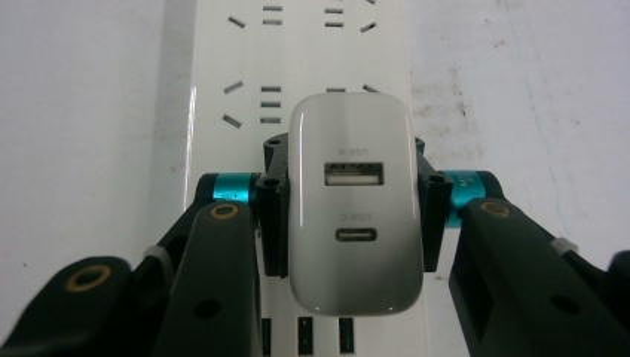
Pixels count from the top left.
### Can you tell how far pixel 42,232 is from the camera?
5.3 in

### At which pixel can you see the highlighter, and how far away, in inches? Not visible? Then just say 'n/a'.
n/a

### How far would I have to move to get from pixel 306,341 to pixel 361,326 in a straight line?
0.8 in

